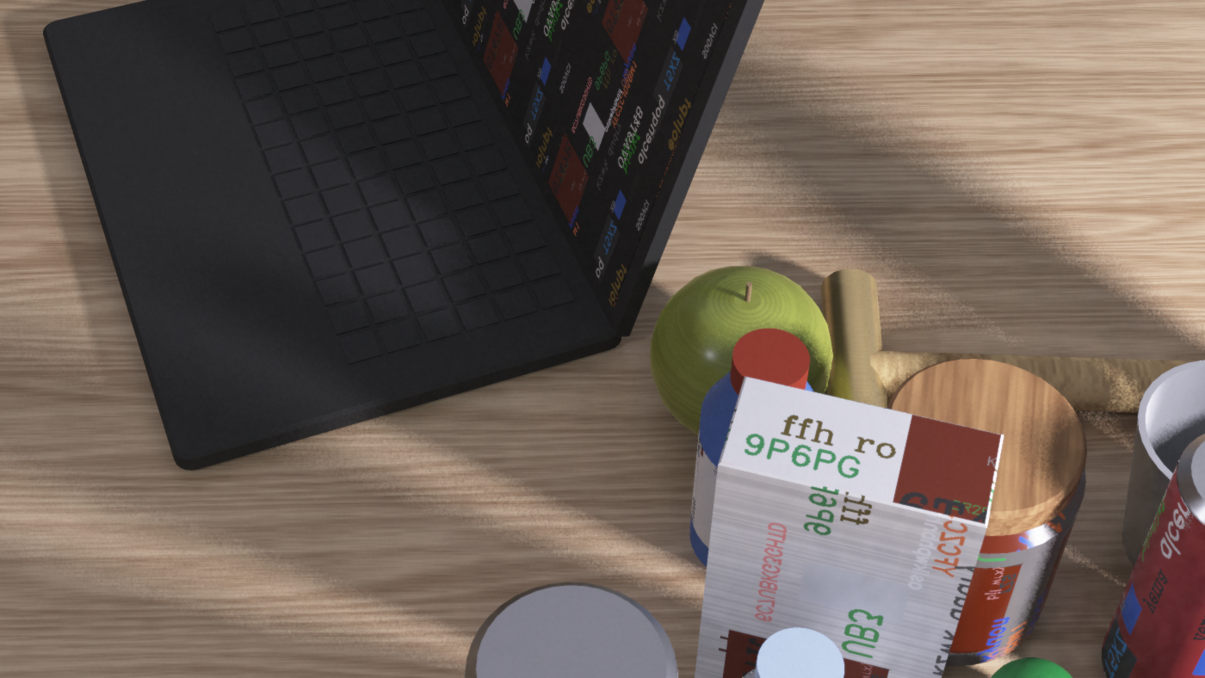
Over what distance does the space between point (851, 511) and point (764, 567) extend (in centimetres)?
5.2

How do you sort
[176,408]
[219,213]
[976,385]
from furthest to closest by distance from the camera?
[219,213] → [176,408] → [976,385]

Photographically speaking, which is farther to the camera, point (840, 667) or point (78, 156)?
point (78, 156)

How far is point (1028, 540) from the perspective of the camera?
716 millimetres

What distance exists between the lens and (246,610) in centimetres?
79.5

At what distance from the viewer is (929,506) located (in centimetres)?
62.3

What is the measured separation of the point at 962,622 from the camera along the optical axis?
2.466ft

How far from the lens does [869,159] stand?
3.209 feet

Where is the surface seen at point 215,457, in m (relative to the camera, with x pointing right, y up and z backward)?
(-0.171, -0.052, -0.838)

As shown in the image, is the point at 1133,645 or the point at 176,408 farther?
the point at 176,408

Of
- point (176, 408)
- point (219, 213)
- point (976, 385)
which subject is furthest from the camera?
point (219, 213)

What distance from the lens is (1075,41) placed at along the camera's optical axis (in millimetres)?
1042

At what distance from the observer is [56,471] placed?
83.9 centimetres

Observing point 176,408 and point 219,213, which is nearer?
point 176,408

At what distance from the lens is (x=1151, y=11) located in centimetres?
106.0

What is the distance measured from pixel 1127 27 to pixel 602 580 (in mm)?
469

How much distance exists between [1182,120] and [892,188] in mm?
169

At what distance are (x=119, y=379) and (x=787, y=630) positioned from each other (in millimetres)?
370

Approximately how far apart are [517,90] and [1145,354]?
1.093ft

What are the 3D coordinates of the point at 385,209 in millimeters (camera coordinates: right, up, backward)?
(-107, 64, -930)

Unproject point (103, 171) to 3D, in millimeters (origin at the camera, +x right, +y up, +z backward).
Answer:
(-249, 84, -945)

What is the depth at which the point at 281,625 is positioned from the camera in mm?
790

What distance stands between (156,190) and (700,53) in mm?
304
